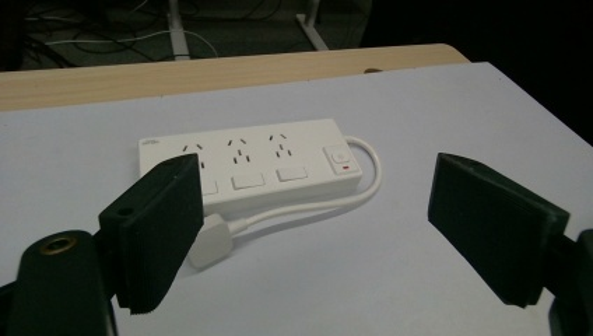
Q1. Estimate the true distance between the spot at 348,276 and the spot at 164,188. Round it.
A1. 23cm.

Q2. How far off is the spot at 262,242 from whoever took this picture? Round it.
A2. 28cm.

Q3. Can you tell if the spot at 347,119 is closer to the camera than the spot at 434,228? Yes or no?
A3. No.

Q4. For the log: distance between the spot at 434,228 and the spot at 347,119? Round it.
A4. 17cm.

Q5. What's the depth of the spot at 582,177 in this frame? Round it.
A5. 42cm.

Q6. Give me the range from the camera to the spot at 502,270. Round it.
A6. 8cm.

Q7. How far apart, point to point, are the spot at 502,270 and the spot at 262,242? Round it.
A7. 22cm.

